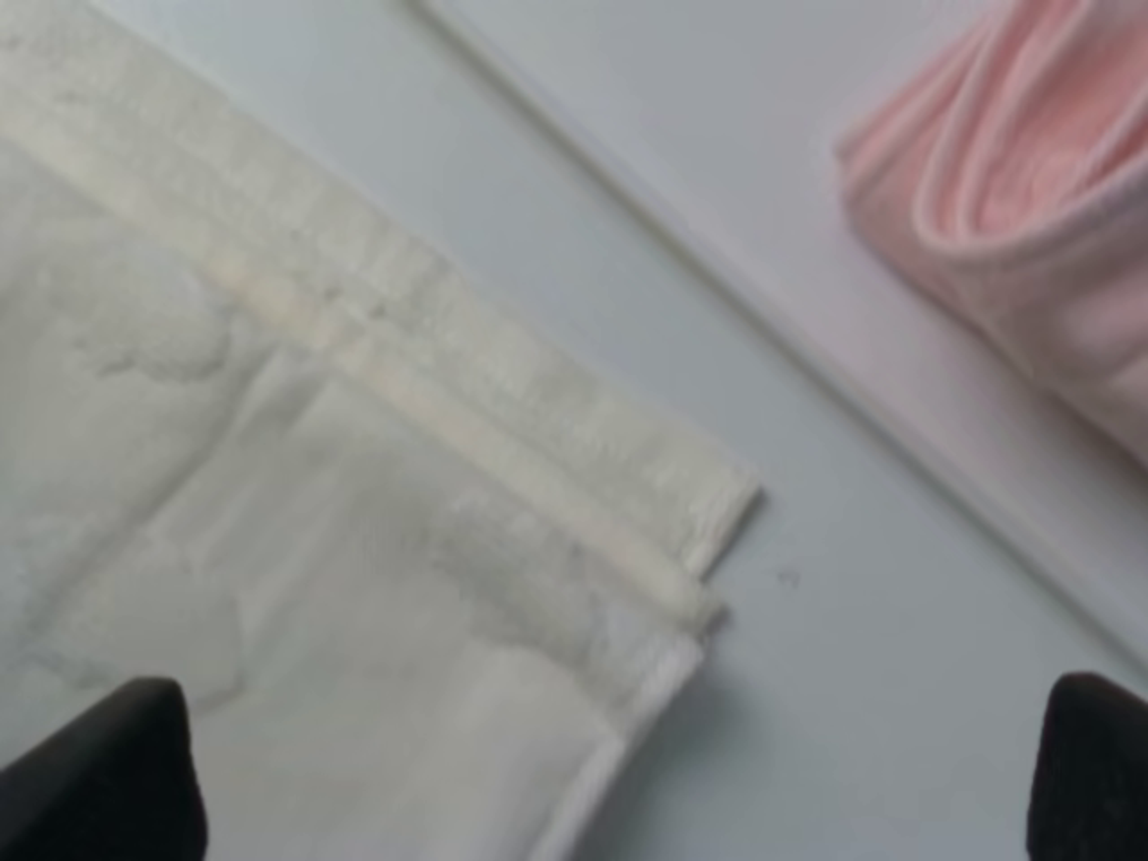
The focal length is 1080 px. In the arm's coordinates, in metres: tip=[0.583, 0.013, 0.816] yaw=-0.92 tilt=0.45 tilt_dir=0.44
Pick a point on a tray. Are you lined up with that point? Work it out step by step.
Tray: at (754, 182)
Going straight down, the gripper lands at: (547, 618)
Error right in the picture ≈ 0.048 m
Error up in the picture ≈ 0.094 m
Picture right, in the arm's axes = (cos(yaw), sin(yaw)) = (cos(-0.92), sin(-0.92)) = (0.606, -0.796)
Picture up, in the arm's axes = (-sin(yaw), cos(yaw)) = (0.796, 0.606)
Move = error right × picture right + error up × picture up = 0.048 × (0.606, -0.796) + 0.094 × (0.796, 0.606) = (0.104, 0.019) m
New position = tip + move = (0.583, 0.013) + (0.104, 0.019) = (0.687, 0.032) m
Distance to move = √(0.104² + 0.019²) = 0.106 m
Lined up (within 0.02 m)? 0.106 ≥ 0.02, so no
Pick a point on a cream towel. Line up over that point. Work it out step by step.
Cream towel: at (359, 539)
Going straight down, the gripper lands at: (547, 618)
Error right in the picture ≈ -0.037 m
Error up in the picture ≈ 0.016 m
Picture right, in the arm's axes = (cos(yaw), sin(yaw)) = (cos(-0.92), sin(-0.92)) = (0.606, -0.796)
Picture up, in the arm's axes = (-sin(yaw), cos(yaw)) = (0.796, 0.606)
Move = error right × picture right + error up × picture up = -0.037 × (0.606, -0.796) + 0.016 × (0.796, 0.606) = (-0.010, 0.039) m
New position = tip + move = (0.583, 0.013) + (-0.010, 0.039) = (0.573, 0.052) m
Distance to move = √((-0.010)² + 0.039²) = 0.040 m
Lined up before the move (within 0.02 m)? 0.040 ≥ 0.02, so no
